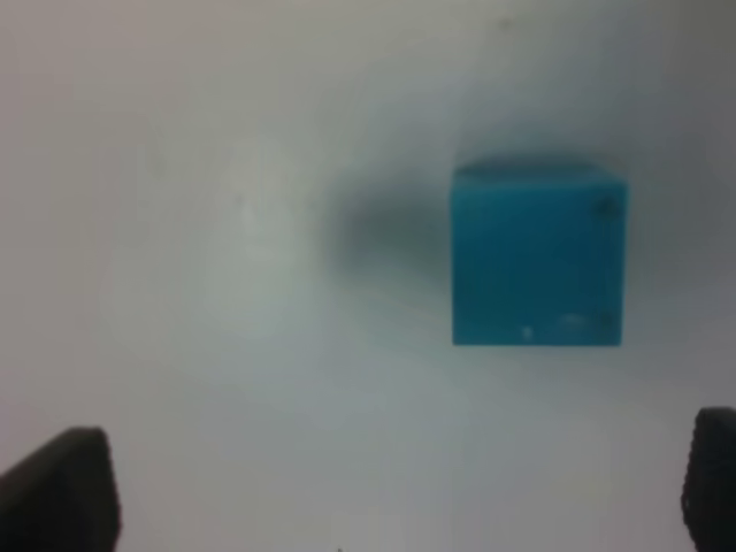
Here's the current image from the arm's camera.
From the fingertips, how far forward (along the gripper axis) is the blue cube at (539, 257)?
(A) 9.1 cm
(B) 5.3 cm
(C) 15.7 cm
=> B
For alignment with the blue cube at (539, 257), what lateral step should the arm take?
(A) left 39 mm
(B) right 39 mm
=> B
